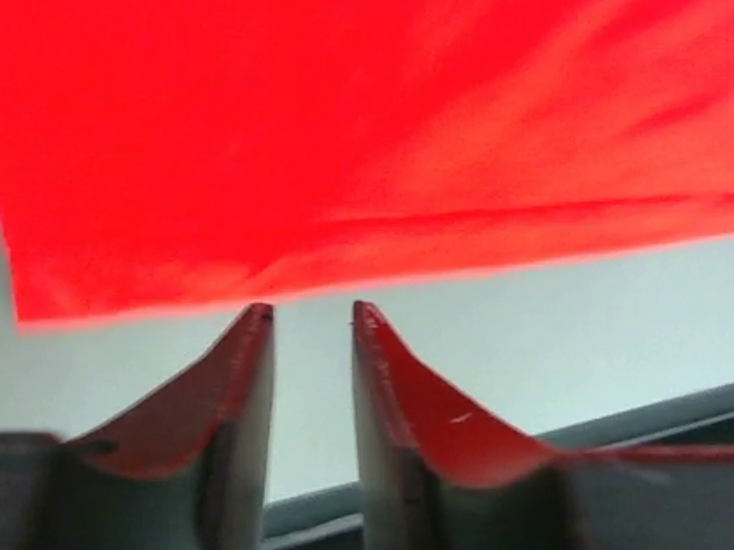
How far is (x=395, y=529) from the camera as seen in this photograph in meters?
0.069

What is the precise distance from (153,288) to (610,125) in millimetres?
140

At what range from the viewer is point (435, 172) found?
194 millimetres

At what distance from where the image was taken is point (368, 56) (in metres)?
0.170

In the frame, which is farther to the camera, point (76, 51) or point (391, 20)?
point (391, 20)

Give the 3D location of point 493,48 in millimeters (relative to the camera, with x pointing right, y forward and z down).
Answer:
(33, 179, -60)

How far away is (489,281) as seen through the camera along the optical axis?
22.1 centimetres

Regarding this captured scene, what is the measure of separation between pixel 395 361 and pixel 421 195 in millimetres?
95

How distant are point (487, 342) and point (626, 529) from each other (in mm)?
204

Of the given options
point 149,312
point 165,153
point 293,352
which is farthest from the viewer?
point 293,352

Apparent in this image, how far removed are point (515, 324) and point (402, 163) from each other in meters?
0.077

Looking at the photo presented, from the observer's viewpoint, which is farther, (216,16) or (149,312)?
(149,312)

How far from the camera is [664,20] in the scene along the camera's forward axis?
0.628 feet

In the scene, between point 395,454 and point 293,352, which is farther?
point 293,352

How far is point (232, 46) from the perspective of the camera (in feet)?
0.515

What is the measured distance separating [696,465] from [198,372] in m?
0.079

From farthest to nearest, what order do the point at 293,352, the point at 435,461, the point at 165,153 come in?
the point at 293,352
the point at 165,153
the point at 435,461

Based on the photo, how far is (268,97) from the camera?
0.167 meters

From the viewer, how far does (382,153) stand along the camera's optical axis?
0.607ft

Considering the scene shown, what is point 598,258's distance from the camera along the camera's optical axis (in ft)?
0.759

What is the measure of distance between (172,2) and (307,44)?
0.034 meters

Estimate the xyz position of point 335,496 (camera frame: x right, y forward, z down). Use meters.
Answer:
(-0.012, 0.251, 0.079)

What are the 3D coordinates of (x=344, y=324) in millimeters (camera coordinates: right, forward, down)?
(-7, 212, 15)
